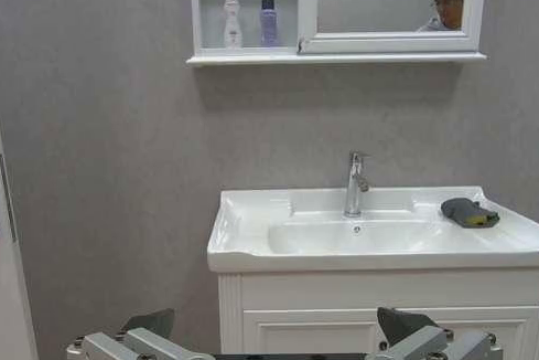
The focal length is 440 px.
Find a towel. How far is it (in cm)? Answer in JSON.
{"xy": [467, 212], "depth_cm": 118.3}
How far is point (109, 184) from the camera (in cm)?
136.2
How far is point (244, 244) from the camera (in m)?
1.009
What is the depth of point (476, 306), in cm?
95.8
